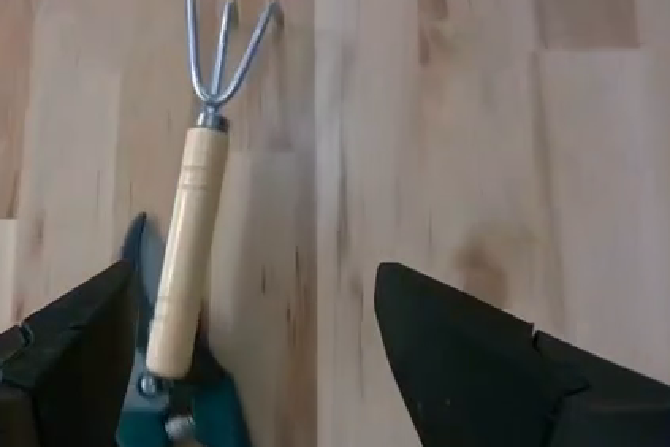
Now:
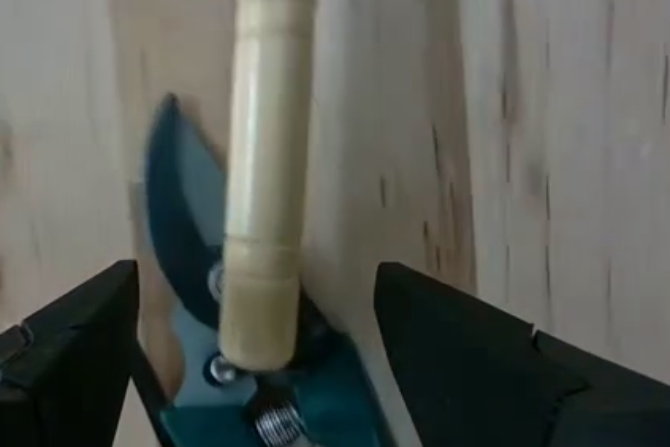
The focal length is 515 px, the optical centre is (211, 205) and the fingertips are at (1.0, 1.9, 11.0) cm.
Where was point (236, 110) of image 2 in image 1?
[172, 226]
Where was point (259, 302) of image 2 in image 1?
[170, 334]
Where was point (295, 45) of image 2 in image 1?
[206, 195]
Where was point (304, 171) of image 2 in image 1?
[207, 267]
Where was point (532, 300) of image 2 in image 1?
[350, 364]
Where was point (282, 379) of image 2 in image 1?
[185, 394]
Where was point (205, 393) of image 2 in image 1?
[137, 402]
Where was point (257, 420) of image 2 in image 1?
[166, 421]
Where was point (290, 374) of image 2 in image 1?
[190, 390]
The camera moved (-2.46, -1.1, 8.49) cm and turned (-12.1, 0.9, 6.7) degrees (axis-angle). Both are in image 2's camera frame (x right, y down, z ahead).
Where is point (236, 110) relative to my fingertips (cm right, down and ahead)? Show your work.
Same point in image 1: (172, 226)
Lens distortion: small
Without the rotation = (172, 226) rotated by (12.1, -0.9, -6.7) degrees = (160, 122)
Parallax in x = 160 - 236 = -76 px
Pixels from centre = 160 - 211 = -51 px
Depth = (focal length * move right - pixels from centre * move ahead) / parallax = (515 * (-2.46) - (-51) * 8.49) / (-76) = (-1266.9 - (-432.99)) / (-76) = -833.91 / (-76) = 11.0 cm
Right of the camera = (x - centre x) * depth / focal length = (236 - 211) * 11.0 / 515 = 0.5 cm
Down from the camera = (y - centre y) * depth / focal length = (110 - 205) * 11.0 / 515 = -2.0 cm
Offset = (right, down, depth) - fingertips = (0.5, -2.0, 11.0) - (1.0, 1.9, 11.0) = (-0.5, -3.9, 0.0) cm
If I closed now, would that point be between the fingertips? no
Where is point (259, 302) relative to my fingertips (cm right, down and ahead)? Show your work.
Same point in image 1: (170, 334)
Lens distortion: small
Without the rotation = (170, 334) rotated by (12.1, -0.9, -6.7) degrees = (172, 227)
Parallax in x = 172 - 259 = -87 px
Pixels from centre = 172 - 211 = -39 px
Depth = (focal length * move right - pixels from centre * move ahead) / parallax = (515 * (-2.46) - (-39) * 8.49) / (-87) = (-1266.9 - (-331.11)) / (-87) = -935.79 / (-87) = 10.8 cm
Right of the camera = (x - centre x) * depth / focal length = (259 - 211) * 10.8 / 515 = 1.0 cm
Down from the camera = (y - centre y) * depth / focal length = (302 - 205) * 10.8 / 515 = 2.0 cm
Offset = (right, down, depth) - fingertips = (1.0, 2.0, 10.8) - (1.0, 1.9, 11.0) = (0.0, 0.1, -0.2) cm
If I closed now, would that point be between the fingertips? yes
